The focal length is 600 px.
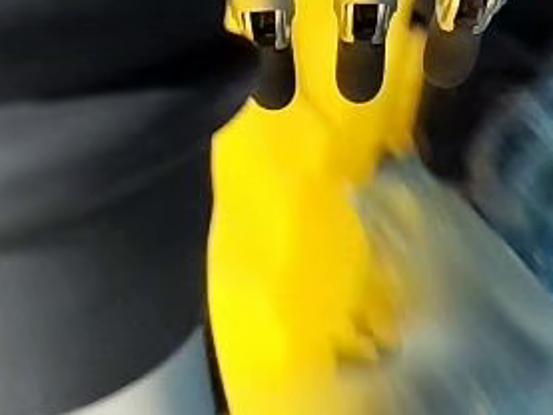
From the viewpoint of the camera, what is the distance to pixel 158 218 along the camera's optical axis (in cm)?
5.8

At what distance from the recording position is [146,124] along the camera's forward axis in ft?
0.169

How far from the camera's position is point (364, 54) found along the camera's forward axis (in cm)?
16.4

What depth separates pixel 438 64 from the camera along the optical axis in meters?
0.169

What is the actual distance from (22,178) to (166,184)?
13 millimetres

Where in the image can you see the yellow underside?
(304, 224)

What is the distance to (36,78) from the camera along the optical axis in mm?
47

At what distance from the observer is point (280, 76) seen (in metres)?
0.162

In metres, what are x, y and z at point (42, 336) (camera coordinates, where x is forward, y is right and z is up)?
(0.056, -0.020, -0.011)

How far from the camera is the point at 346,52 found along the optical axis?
165mm

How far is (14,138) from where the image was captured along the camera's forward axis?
4.7 centimetres

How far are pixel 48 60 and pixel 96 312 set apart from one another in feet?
0.076

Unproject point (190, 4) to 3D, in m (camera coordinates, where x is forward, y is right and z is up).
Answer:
(0.052, -0.008, 0.018)
